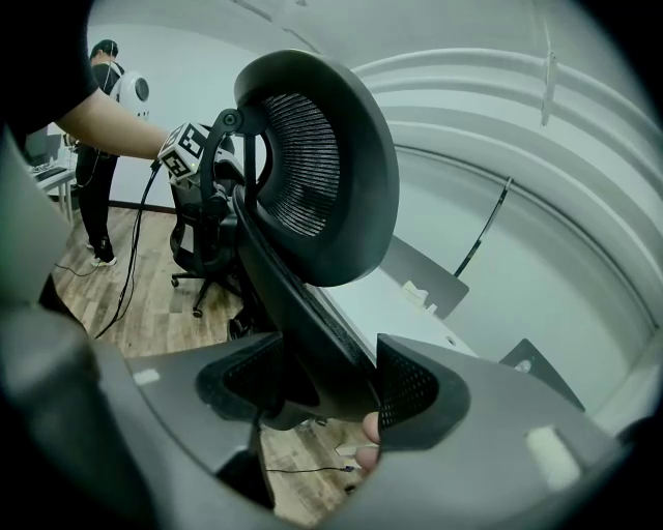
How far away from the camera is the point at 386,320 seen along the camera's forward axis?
0.573 m

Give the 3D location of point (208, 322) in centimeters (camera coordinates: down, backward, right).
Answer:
(42.9, -88.8, -86.7)

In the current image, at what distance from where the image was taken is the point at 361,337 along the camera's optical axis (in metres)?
0.446

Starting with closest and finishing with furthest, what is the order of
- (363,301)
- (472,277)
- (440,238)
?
(363,301) < (472,277) < (440,238)

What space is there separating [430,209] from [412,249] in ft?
1.562

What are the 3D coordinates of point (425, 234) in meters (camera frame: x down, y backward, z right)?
(-0.208, -1.097, 0.716)

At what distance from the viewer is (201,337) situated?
77.5 cm

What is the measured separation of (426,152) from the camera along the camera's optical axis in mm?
1054

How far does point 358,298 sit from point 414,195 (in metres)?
1.055

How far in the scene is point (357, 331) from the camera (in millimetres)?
463

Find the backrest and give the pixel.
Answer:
(312, 166)

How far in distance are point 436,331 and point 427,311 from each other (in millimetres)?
160

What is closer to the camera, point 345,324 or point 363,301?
point 345,324

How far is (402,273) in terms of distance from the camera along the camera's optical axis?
915mm

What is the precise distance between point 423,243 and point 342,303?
91.7cm

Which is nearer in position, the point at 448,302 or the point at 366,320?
the point at 366,320

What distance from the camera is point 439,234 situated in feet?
3.339

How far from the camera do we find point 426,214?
1093 mm
